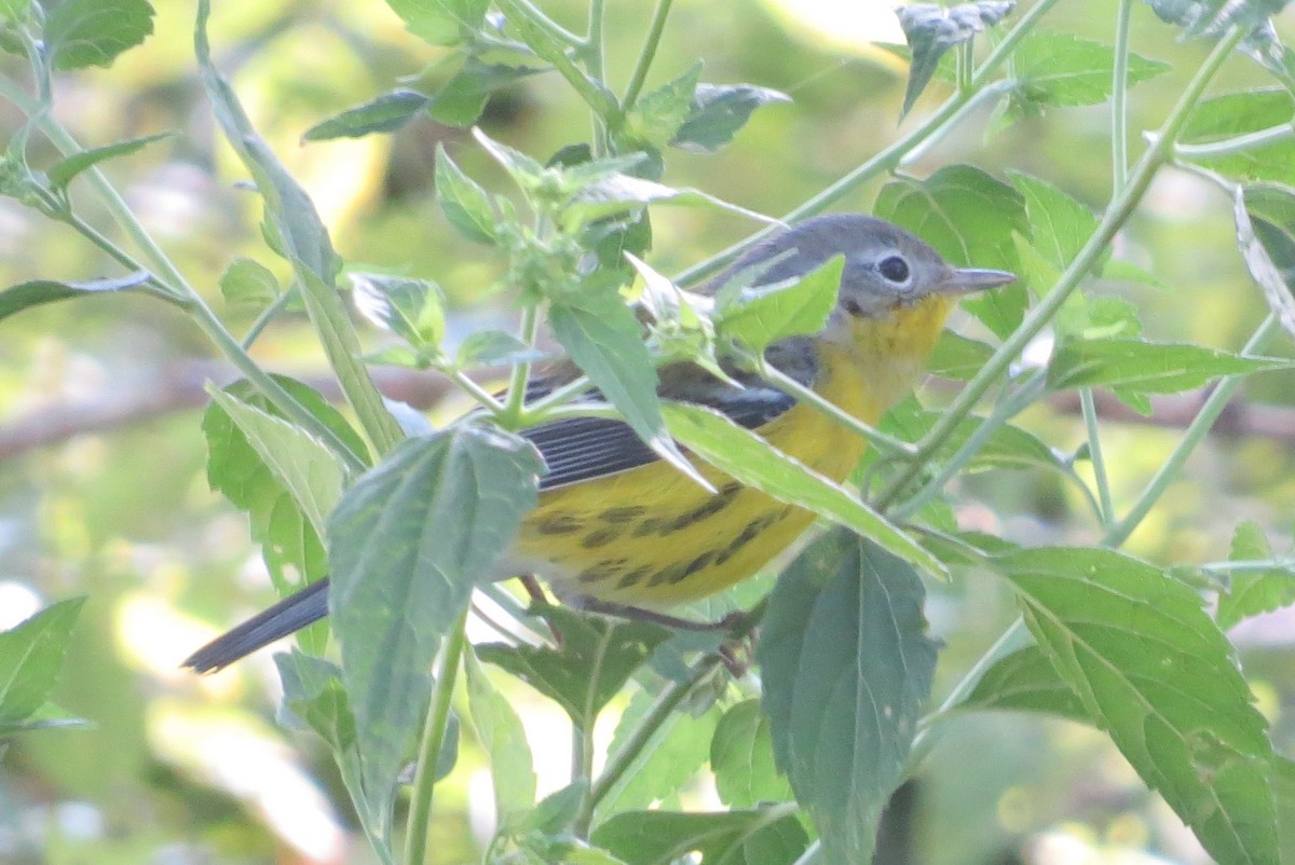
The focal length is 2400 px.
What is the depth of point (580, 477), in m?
0.302
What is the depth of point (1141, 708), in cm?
22.7
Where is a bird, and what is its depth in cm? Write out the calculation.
Location: (668, 511)
Endpoints: (189, 667), (1005, 272)
Apparent size = √((1005 - 189)² + (667 - 272)²) = 907 px
Actual size ≈ 11.8 cm
Distance from the camera = focal length · actual size / apparent size = 2400 · 11.8 / 907 = 31.2 cm
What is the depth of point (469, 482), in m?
0.201
